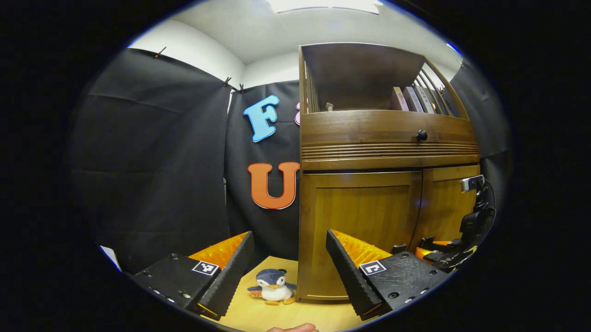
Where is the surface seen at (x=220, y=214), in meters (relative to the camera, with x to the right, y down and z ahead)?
(-0.450, 0.322, 0.769)

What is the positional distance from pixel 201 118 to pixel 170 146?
0.264 meters

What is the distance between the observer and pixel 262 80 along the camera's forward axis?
55.23 inches

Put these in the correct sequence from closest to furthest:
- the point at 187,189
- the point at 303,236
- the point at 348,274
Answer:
the point at 348,274 → the point at 303,236 → the point at 187,189

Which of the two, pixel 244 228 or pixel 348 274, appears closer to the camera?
pixel 348 274

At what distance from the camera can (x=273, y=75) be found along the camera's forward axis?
137.4 cm

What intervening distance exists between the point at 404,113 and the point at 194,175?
2.905 feet

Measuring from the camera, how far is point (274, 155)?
812 millimetres

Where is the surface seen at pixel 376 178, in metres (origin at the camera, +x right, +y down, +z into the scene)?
(0.155, 0.024, 0.249)

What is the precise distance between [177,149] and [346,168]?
2.423 feet

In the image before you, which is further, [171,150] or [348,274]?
[171,150]

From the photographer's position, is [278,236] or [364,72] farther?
[278,236]

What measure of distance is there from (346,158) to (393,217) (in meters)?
0.176

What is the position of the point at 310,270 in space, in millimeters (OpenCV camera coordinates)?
(38, 291, 281)

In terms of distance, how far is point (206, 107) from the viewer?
0.695 m

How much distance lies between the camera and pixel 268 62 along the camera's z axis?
55.75 inches

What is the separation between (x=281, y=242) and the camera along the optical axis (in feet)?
2.566

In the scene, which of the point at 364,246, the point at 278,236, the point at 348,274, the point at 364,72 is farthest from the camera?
the point at 278,236

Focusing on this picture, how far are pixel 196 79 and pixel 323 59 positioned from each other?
72.0 centimetres

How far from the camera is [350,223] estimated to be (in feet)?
0.863

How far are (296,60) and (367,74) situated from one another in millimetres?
1288

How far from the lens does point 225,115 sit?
832 millimetres

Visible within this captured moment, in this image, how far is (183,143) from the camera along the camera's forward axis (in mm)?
586
